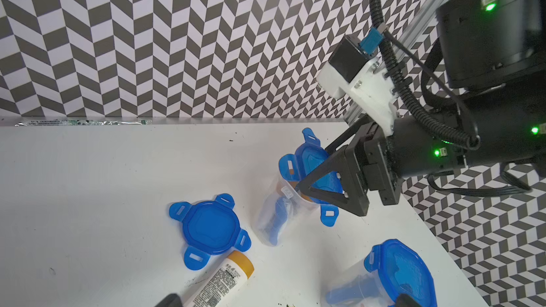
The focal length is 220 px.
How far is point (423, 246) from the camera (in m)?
0.557
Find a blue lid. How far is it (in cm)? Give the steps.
Location: (213, 232)
Edge pixels: (184, 237), (238, 220)
Apparent size = sqrt((238 - 184)^2 + (237 - 220)^2) = 57 px
Real size ≈ 8.5 cm
Depth = focal length * real size / apparent size = 220 * 8.5 / 57 = 32.8 cm
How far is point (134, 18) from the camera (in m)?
0.323
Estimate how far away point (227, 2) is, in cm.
36.9
